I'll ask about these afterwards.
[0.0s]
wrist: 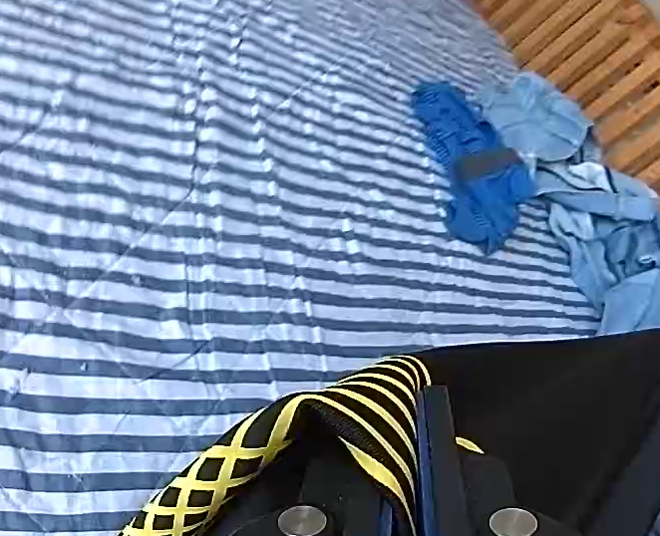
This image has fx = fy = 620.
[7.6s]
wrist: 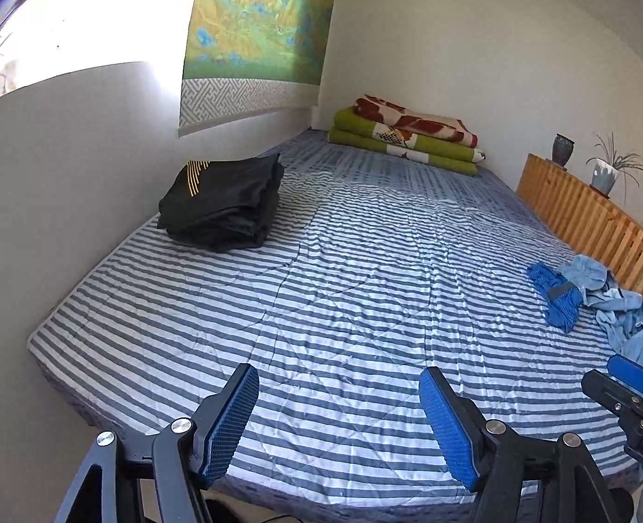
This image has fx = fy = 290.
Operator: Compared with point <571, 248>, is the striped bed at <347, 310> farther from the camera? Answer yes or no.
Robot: no
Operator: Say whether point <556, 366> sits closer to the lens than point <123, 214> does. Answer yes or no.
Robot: yes
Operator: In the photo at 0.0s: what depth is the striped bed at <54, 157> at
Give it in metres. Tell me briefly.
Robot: The depth of the striped bed at <54, 157> is 0.415 m.
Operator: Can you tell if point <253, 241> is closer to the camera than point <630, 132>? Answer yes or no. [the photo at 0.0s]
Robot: yes
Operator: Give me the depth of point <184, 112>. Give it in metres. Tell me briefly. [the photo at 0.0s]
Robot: The z-distance from the camera to point <184, 112> is 0.519 m.
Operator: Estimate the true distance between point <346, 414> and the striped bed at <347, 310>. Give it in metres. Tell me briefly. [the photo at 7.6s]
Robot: Going straight from point <346, 414> to the striped bed at <347, 310> covers 0.198 m.
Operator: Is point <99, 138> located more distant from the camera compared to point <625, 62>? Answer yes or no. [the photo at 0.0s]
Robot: no
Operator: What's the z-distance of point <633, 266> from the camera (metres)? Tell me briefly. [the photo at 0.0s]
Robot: Point <633, 266> lies at roughly 0.817 m from the camera.
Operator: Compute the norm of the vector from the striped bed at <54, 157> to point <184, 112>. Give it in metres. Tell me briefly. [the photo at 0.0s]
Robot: The striped bed at <54, 157> and point <184, 112> are 0.140 m apart.
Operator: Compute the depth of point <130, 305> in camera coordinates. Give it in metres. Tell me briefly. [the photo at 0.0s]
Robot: Relative to the camera, point <130, 305> sits at a depth of 0.401 m.
